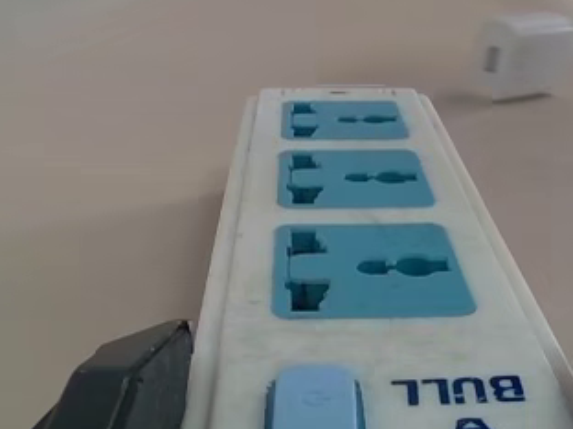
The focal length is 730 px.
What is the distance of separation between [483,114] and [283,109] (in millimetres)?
155

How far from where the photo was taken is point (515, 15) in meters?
0.35

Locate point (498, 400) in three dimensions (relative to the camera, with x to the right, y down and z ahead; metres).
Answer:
(0.029, 0.025, 0.096)

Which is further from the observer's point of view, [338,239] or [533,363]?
[338,239]

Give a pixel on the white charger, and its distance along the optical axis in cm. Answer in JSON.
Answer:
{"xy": [528, 50], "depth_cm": 34.3}

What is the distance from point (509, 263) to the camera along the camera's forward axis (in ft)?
0.45

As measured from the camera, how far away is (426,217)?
155 millimetres

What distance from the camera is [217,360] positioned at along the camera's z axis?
0.357ft

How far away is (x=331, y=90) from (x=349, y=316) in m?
0.13

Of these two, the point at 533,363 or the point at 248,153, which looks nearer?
the point at 533,363

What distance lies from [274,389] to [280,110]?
0.13 m

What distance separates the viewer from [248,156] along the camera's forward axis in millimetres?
189

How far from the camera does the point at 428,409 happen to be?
95 millimetres

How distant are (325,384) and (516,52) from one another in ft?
0.92

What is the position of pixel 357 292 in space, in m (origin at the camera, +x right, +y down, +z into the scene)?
(0.012, 0.014, 0.126)

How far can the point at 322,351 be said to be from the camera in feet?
0.36

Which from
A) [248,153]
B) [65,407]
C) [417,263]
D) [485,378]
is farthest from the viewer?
[248,153]

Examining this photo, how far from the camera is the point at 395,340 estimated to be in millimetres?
112
